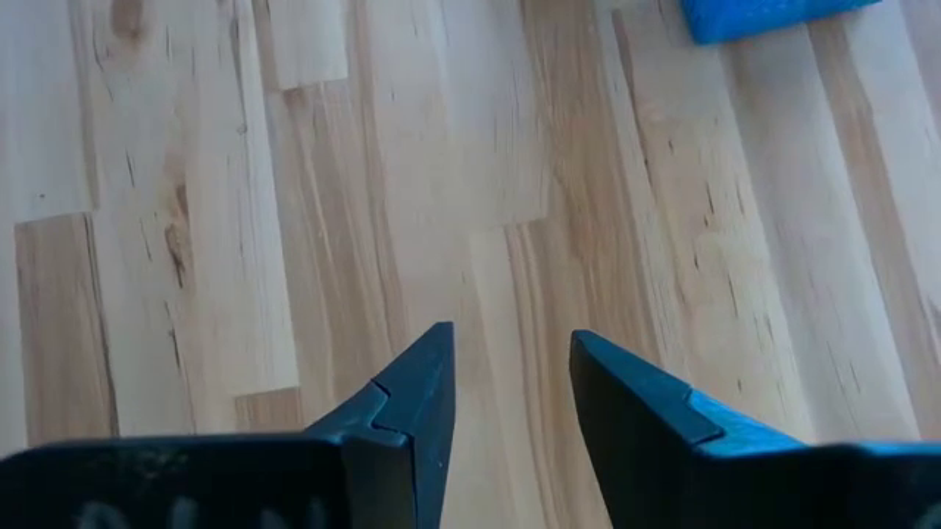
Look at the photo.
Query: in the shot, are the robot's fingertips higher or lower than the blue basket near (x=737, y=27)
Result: lower
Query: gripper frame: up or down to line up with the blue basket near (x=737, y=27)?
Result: up
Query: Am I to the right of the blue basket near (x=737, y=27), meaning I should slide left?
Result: nope
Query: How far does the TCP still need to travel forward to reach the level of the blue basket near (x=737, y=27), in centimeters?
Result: approximately 13.7 centimeters
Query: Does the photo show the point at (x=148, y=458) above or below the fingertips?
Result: below
